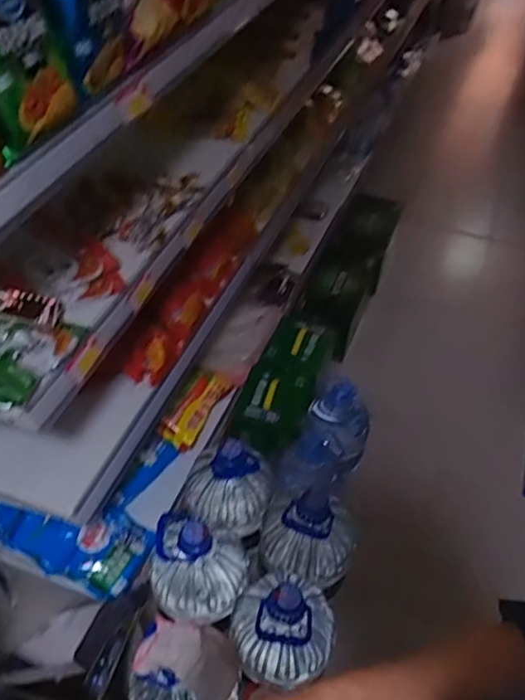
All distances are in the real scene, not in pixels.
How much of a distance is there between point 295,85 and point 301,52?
0.08 m

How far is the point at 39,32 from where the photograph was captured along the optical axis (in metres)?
0.73

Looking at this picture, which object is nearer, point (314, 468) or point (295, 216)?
point (314, 468)

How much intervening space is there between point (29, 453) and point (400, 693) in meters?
1.02

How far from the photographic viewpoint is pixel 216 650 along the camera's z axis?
103.6cm

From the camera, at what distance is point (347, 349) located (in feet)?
7.20

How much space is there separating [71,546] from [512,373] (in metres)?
1.53

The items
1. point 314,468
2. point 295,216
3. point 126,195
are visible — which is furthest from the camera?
point 295,216

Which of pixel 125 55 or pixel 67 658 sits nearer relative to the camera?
pixel 125 55

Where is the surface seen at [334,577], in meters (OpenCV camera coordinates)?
(0.169, 0.531, 1.302)

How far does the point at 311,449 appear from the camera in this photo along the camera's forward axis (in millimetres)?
1591

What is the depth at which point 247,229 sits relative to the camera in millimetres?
1860

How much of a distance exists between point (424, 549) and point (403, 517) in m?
0.15

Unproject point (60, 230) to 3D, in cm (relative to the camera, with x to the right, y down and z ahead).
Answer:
(-39.7, -23.0, 119.1)

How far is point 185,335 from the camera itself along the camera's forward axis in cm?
147.3

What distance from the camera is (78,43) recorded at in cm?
81.5

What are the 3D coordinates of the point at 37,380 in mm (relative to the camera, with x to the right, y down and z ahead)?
(-345, 48, 890)

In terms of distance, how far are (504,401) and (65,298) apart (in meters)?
1.59

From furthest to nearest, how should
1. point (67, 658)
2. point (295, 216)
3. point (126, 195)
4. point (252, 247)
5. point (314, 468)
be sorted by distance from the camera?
1. point (295, 216)
2. point (252, 247)
3. point (314, 468)
4. point (126, 195)
5. point (67, 658)

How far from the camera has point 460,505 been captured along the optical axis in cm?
218.4

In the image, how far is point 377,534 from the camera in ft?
7.23

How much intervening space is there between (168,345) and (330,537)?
61.5 cm

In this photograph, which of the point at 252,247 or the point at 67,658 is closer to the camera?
the point at 67,658
